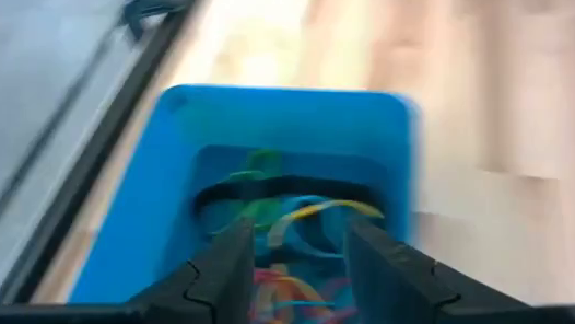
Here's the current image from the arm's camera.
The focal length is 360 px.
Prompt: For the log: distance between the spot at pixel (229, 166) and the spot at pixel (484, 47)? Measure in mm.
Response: 262

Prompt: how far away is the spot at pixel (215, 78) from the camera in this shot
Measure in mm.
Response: 363

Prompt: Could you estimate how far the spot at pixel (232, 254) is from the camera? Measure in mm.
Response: 77

